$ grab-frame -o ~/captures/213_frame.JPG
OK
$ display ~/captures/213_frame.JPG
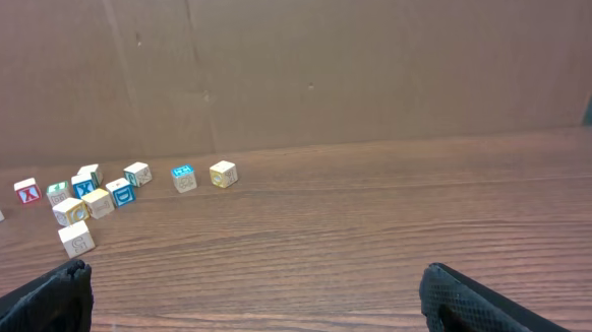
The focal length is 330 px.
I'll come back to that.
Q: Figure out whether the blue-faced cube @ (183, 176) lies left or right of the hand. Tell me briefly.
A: Left!
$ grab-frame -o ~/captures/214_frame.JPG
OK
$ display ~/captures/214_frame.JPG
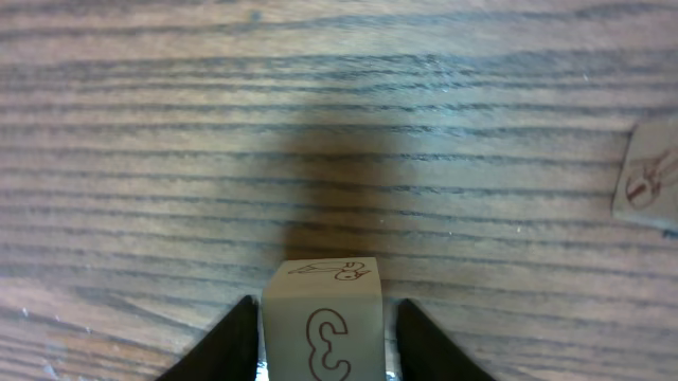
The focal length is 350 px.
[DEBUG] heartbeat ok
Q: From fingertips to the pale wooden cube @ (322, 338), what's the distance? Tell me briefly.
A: approx 0.016 m
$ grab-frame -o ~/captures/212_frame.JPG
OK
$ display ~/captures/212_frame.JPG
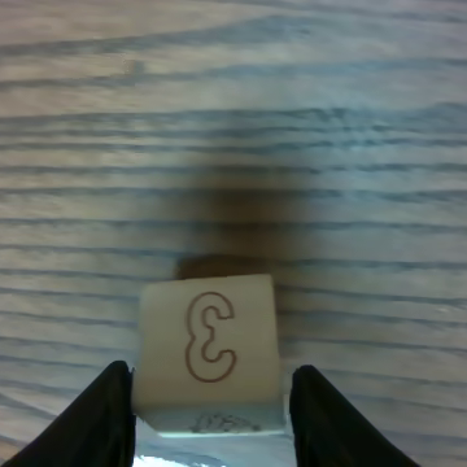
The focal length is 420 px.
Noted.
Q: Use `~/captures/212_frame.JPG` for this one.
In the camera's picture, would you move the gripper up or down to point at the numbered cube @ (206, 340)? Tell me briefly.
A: Go up to aim at the numbered cube @ (206, 340).
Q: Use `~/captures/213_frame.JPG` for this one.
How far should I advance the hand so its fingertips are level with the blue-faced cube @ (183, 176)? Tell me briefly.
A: It's 0.378 m.
